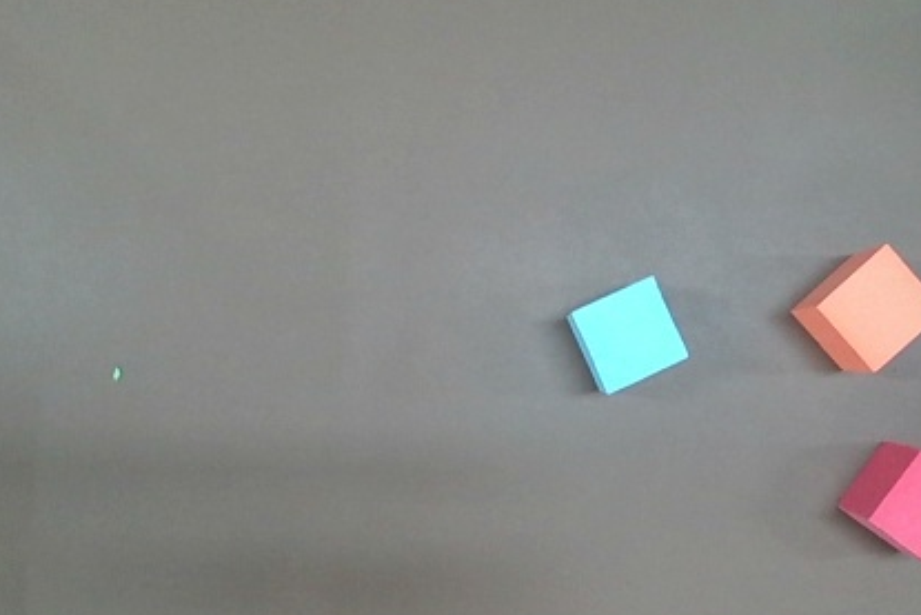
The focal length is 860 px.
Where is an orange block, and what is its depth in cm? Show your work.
Pixel: (871, 307)
Edge pixels: (823, 349), (910, 273)
Apparent size = √((910 − 823)² + (349 − 273)²) = 116 px
Physical size ≈ 7.4 cm
Depth = focal length × physical size / apparent size = 860 × 7.4 / 116 = 54.9 cm
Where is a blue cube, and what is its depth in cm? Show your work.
Pixel: (624, 331)
Edge pixels: (584, 356), (671, 316)
Apparent size = √((671 − 584)² + (356 − 316)²) = 96 px
Physical size ≈ 6.2 cm
Depth = focal length × physical size / apparent size = 860 × 6.2 / 96 = 55.5 cm
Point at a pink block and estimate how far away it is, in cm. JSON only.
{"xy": [911, 498], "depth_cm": 57.7}
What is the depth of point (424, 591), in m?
0.64
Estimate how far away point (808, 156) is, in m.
0.61
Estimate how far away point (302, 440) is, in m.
0.63
